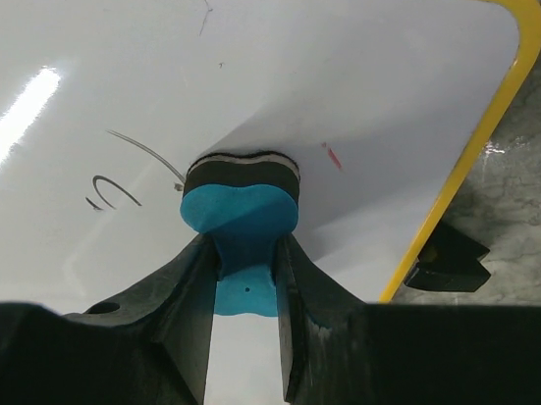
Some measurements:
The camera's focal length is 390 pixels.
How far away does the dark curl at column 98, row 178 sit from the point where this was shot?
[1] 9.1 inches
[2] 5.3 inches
2
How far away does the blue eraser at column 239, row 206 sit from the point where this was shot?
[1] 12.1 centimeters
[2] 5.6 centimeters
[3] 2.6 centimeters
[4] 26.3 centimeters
1
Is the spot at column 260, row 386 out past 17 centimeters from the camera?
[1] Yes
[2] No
1
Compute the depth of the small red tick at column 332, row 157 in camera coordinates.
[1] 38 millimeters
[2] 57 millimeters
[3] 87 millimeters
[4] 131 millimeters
4
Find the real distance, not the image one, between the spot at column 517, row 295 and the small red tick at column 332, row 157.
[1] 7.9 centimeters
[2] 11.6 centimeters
2
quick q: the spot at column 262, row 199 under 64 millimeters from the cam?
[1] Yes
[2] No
2
